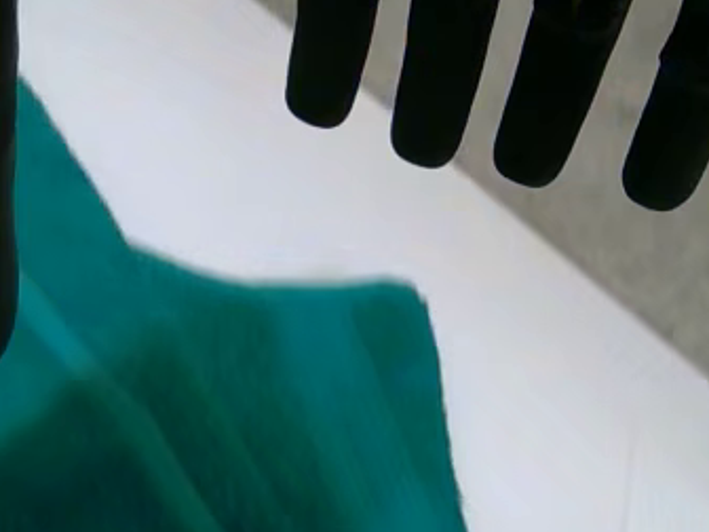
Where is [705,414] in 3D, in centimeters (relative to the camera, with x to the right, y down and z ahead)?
(24.3, 10.3, 57.5)

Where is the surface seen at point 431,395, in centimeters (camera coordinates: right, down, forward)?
(3.2, 5.5, 34.6)

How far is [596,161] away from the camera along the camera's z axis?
2.017 ft

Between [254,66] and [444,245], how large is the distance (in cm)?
17.6

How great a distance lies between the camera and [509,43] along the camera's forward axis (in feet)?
1.995

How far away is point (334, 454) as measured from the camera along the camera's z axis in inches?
11.71

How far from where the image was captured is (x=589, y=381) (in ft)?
1.619

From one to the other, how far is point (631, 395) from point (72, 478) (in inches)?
15.29

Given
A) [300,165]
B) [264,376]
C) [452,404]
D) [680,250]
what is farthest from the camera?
[680,250]

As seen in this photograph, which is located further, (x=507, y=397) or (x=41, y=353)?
(x=507, y=397)

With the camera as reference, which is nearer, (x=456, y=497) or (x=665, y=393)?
(x=456, y=497)

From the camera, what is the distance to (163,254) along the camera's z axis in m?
0.349

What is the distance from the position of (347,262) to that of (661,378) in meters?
0.266

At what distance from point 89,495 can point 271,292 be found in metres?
0.144

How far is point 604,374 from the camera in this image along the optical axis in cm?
51.3

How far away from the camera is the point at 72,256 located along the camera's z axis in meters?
0.282

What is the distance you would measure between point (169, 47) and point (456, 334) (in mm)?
246

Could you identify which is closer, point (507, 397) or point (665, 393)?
point (507, 397)

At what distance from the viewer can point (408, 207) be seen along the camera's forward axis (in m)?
0.532

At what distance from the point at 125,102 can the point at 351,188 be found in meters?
0.143

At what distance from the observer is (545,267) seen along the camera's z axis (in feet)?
1.961

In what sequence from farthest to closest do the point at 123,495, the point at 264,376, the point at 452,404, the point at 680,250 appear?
the point at 680,250, the point at 452,404, the point at 264,376, the point at 123,495

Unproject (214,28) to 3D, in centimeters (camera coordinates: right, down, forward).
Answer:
(-9.4, -15.8, 57.1)
